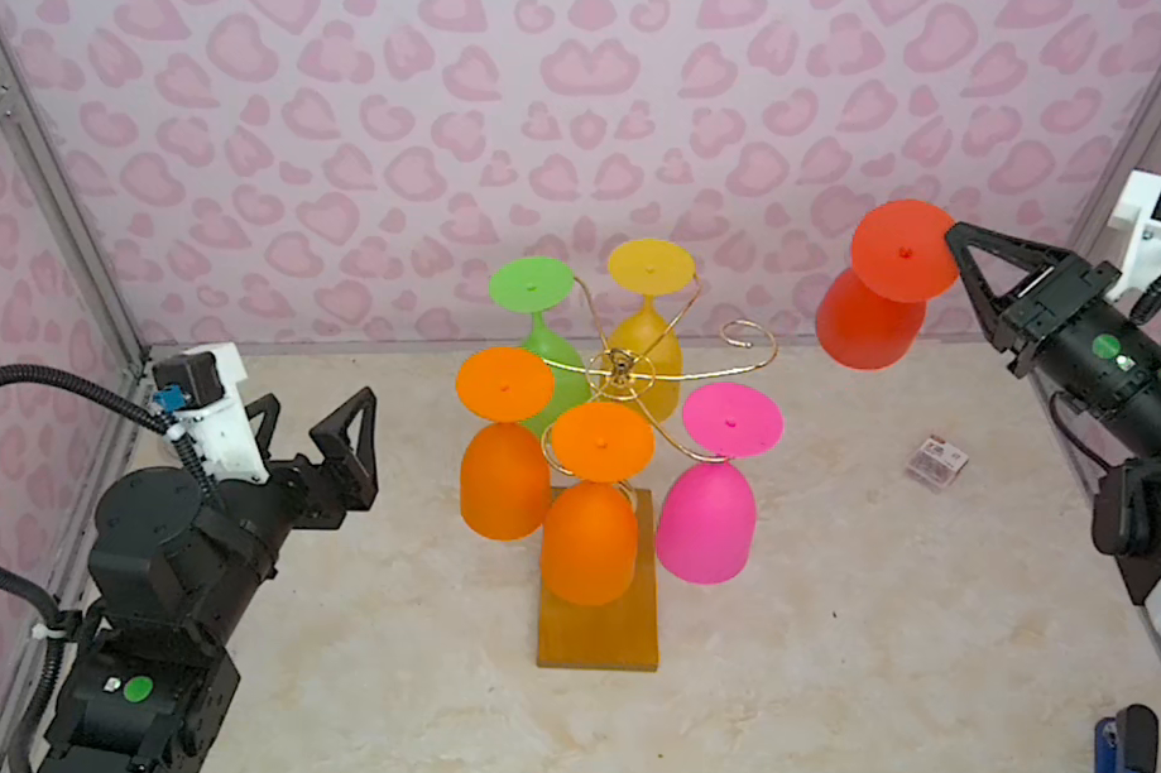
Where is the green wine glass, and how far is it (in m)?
(537, 286), 0.823 m
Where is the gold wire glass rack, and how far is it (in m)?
(570, 637), 0.947 m
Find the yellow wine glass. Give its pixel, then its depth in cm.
(641, 354), 78.7 cm
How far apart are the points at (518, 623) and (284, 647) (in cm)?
23.9
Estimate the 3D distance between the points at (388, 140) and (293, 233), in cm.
17.6
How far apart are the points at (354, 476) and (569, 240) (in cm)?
60.0
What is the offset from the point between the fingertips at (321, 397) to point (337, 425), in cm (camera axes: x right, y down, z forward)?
2.9, 2.1, -8.2
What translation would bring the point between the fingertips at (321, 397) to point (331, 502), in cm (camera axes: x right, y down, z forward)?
2.1, 7.3, -6.4
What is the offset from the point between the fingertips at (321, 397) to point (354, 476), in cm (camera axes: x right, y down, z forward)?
3.9, 5.5, -7.5
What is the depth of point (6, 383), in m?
0.49
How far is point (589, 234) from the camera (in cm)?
113.7
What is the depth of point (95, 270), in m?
1.14
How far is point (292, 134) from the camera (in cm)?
103.2
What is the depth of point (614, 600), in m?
0.79
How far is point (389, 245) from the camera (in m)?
1.15
